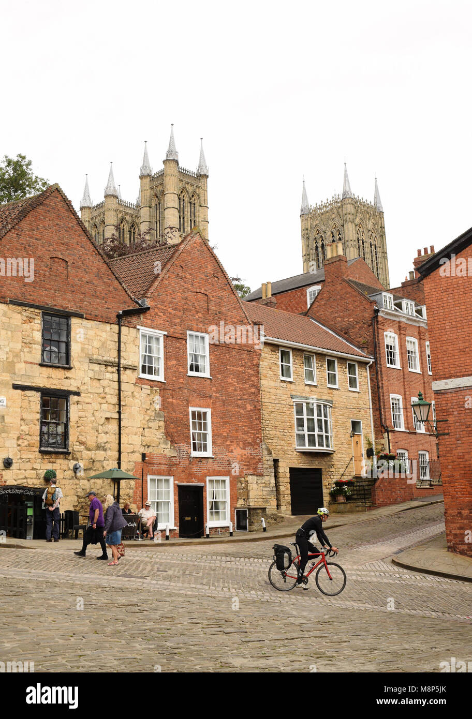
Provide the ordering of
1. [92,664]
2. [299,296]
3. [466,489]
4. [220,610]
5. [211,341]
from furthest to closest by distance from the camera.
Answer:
1. [299,296]
2. [211,341]
3. [466,489]
4. [220,610]
5. [92,664]

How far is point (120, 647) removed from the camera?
856 cm

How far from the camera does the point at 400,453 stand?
40906 millimetres

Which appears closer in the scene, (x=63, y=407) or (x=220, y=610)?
(x=220, y=610)

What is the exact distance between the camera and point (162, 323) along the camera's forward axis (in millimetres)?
28281

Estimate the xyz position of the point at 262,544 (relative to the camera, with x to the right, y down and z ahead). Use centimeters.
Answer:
(87, 603, 2372)

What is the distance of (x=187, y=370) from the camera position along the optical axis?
2898 centimetres

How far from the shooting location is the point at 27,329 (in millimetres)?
23453

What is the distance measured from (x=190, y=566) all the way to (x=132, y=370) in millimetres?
11044

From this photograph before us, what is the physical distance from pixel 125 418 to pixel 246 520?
6.80 m

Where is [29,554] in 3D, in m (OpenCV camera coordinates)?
(-4.93, 4.67, 17.39)

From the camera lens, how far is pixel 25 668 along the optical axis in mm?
7309

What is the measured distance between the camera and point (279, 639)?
9.49 metres

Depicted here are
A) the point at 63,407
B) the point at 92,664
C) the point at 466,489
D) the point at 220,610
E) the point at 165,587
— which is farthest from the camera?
the point at 63,407

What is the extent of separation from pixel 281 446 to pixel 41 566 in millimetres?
19379

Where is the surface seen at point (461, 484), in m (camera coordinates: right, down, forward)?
(6.27, 3.49, 20.23)

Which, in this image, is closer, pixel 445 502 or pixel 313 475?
pixel 445 502

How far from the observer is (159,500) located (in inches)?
1059

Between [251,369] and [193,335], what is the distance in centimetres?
378

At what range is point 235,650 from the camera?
872 cm

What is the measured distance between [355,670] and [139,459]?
1925 cm

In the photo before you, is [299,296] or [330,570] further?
[299,296]

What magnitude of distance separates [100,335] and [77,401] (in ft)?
8.56
